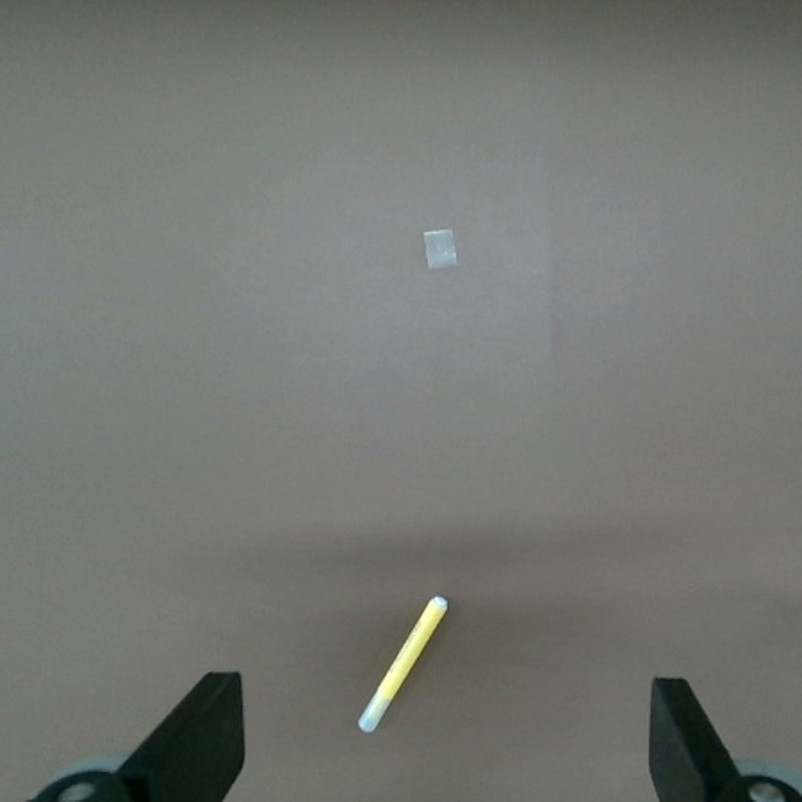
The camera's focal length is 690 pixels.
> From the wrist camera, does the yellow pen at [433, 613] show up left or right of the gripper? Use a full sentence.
The yellow pen at [433, 613] is positioned to the gripper's left.
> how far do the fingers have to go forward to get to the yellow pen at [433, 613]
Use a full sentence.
Looking down the gripper's axis, the fingertips are behind the yellow pen at [433, 613] by 40.8cm.
